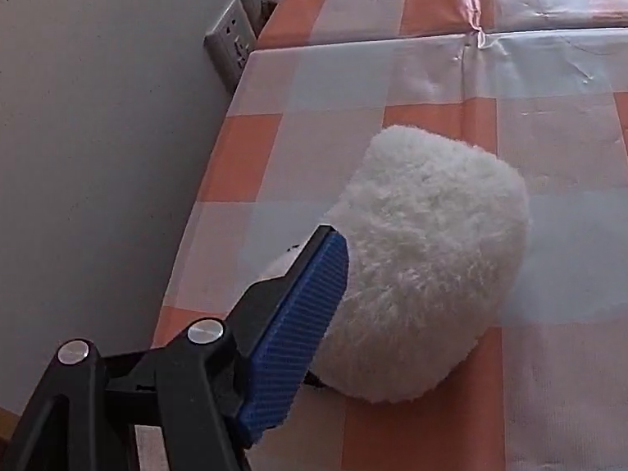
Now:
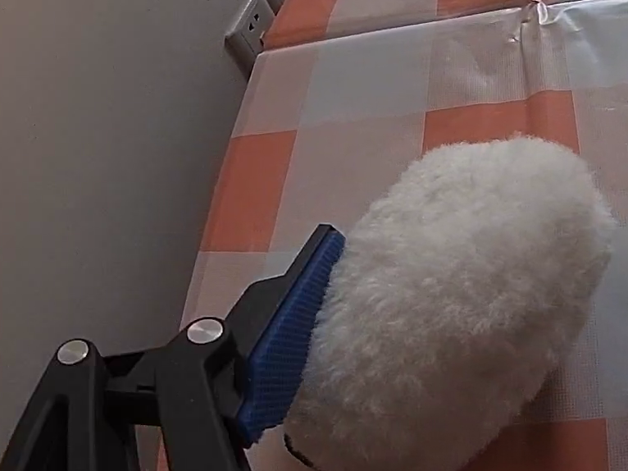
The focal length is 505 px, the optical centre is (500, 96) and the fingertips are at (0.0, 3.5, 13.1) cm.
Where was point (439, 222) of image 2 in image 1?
[395, 199]
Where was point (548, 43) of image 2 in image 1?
[483, 62]
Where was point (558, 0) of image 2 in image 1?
[494, 30]
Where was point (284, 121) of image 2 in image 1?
[271, 106]
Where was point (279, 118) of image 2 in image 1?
[267, 104]
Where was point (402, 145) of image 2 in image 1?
[365, 131]
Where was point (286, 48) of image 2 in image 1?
[275, 49]
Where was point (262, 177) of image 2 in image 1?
[251, 149]
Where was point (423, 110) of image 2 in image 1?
[383, 105]
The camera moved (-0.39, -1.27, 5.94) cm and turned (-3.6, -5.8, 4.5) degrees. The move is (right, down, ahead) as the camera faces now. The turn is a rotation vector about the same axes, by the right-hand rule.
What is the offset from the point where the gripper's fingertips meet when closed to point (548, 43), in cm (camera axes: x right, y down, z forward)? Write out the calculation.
Match in image 1: (483, 62)
Lens distortion: small
Without the rotation = (483, 62) rotated by (3.6, 5.8, -4.5) degrees = (530, 29)
Shift in x = 530 - 548 = -18 px
Pixels from centre = 530 - 500 = 30 px
Depth = (focal length * move right - pixels from centre * move ahead) / shift = (505 * (-0.39) - 30 * 5.94) / (-18) = (-196.95 - 178.2) / (-18) = -375.15 / (-18) = 20.8 cm
Right of the camera = (x - centre x) * depth / focal length = (548 - 500) * 20.8 / 505 = 2.0 cm
Down from the camera = (y - centre y) * depth / focal length = (43 - 96) * 20.8 / 505 = -2.2 cm
Offset = (right, down, depth) - fingertips = (2.0, -2.2, 20.8) - (0.0, 3.5, 13.1) = (2.0, -5.7, 7.7) cm
Between the fingers? no
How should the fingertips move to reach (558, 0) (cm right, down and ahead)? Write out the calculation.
Match in image 1: (494, 30)
Lens distortion: too large to triangulate
Depth by eye ≈ 21.6 cm
Right of the camera = (x - centre x) * depth / focal length = (558 - 500) * 21.6 / 505 = 2.5 cm
Down from the camera = (y - centre y) * depth / focal length = (0 - 96) * 21.6 / 505 = -4.1 cm
Offset = (right, down, depth) - fingertips = (2.5, -4.1, 21.6) - (0.0, 3.5, 13.1) = (2.5, -7.6, 8.5) cm
Between the fingers? no
